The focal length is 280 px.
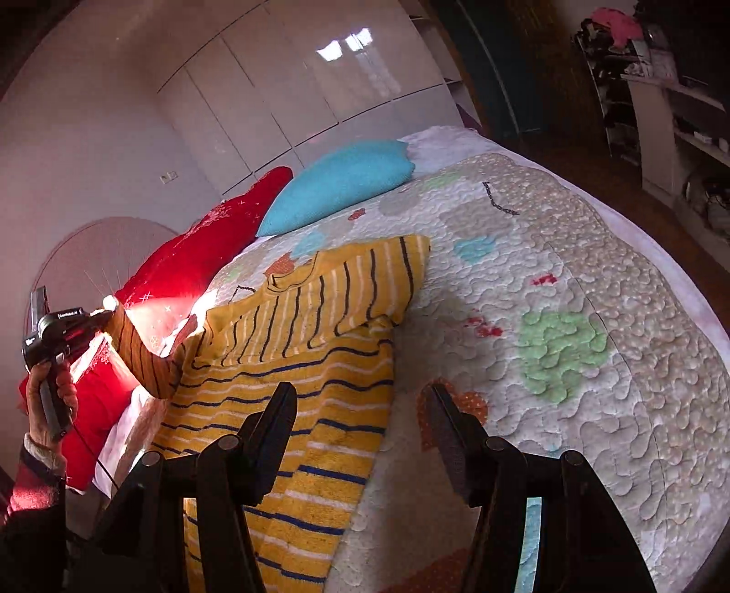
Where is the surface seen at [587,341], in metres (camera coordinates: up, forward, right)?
(-0.022, 0.168, 0.180)

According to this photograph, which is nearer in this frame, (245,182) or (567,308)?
(567,308)

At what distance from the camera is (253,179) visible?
210.3 cm

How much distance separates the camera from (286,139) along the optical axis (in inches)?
72.78

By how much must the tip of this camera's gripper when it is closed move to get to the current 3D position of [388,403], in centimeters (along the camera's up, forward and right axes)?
(-3.6, 9.0, 2.2)

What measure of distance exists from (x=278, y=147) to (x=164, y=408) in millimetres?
2153

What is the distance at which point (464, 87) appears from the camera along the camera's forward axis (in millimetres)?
1813

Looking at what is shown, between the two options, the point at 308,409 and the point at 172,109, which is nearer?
the point at 308,409

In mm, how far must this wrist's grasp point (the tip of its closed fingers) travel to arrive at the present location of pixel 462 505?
107

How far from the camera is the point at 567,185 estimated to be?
29.5 centimetres

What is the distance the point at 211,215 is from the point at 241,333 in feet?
2.517

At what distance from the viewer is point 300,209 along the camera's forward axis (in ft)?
2.127

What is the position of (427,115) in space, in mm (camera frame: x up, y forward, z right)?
(1474, 1648, 492)

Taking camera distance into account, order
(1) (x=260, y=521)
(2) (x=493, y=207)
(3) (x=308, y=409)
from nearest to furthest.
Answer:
1. (1) (x=260, y=521)
2. (3) (x=308, y=409)
3. (2) (x=493, y=207)

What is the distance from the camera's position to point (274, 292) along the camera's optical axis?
474mm

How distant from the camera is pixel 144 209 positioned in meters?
1.421

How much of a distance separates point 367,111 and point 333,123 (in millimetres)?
270

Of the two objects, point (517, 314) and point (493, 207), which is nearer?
point (517, 314)

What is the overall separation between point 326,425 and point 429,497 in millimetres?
97

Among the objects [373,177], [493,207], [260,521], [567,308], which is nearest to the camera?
[260,521]

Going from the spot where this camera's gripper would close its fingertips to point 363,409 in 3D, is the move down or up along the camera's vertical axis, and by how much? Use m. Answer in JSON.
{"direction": "down", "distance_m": 0.041}

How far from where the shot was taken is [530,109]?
1992 mm

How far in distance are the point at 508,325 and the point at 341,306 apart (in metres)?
0.183

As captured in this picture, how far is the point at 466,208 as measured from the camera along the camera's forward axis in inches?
15.24

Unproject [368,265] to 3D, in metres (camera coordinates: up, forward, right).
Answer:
(0.061, 0.349, 0.010)

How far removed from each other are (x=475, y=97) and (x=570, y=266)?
9.227ft

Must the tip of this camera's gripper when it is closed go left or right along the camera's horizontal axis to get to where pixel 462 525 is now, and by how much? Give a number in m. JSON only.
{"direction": "right", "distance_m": 0.062}
